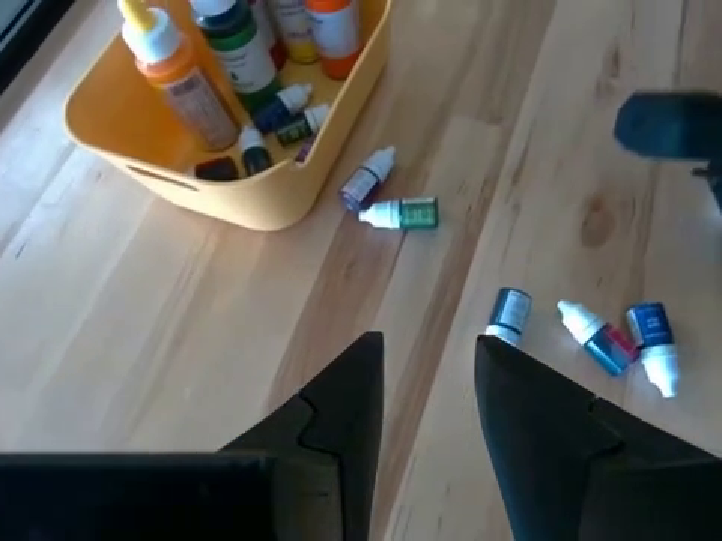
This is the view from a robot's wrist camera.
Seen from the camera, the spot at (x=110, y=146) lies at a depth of 31.0 centimetres.
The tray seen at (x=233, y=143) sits 35.8 centimetres from the camera.
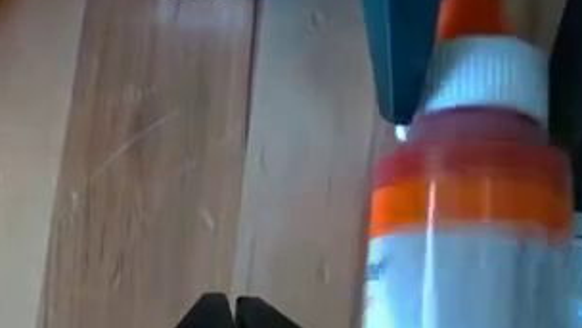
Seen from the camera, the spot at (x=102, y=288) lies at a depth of 13.9 centimetres.
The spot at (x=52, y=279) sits 13.9 centimetres from the camera.
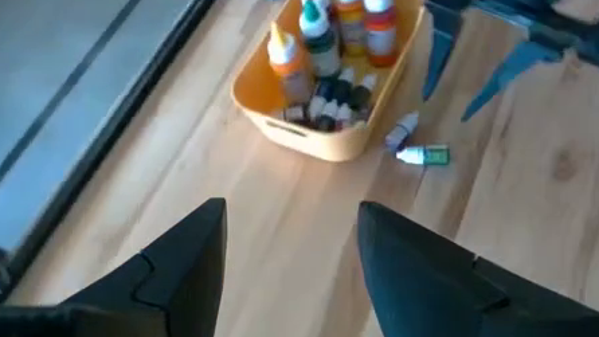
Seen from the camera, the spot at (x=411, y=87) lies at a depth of 49.2 centimetres.
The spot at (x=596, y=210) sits 39.5 centimetres from the camera.
